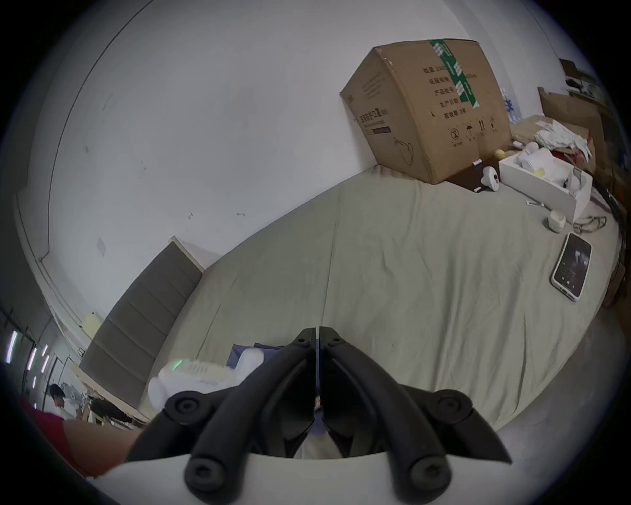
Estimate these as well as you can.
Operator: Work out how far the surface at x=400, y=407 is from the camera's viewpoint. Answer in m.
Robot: About 0.042 m
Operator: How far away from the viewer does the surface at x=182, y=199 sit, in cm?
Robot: About 107.1 cm
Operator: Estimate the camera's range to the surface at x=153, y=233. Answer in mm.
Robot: About 1170 mm
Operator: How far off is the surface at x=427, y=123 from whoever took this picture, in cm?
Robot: About 42.0 cm
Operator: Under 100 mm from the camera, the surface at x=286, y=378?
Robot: Yes
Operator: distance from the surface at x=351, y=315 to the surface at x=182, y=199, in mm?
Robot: About 1338 mm
